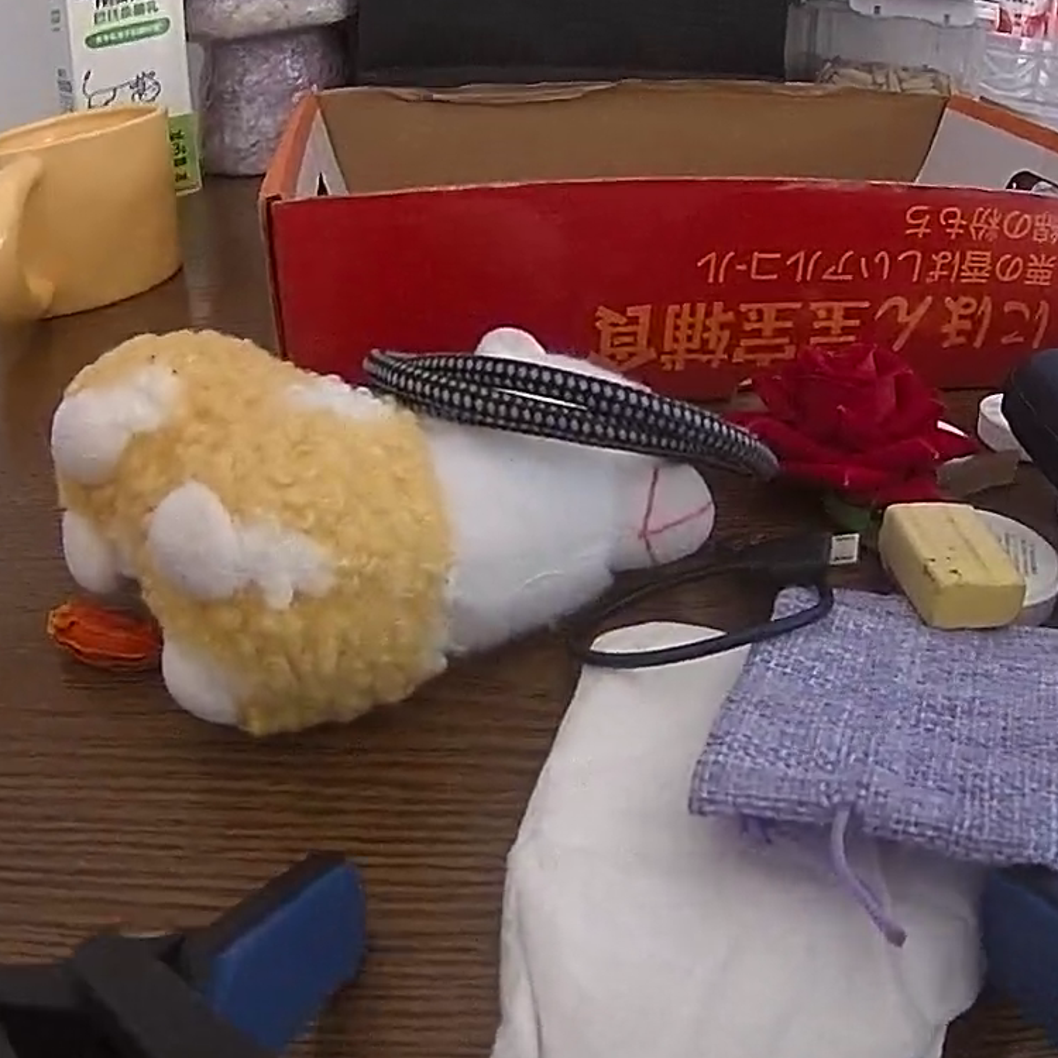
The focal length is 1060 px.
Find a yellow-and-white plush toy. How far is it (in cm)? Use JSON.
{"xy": [312, 540], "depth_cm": 16.0}
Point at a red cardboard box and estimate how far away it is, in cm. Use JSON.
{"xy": [687, 234], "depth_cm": 27.7}
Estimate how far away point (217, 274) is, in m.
0.418
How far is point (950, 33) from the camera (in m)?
0.550
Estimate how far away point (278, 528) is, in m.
0.158
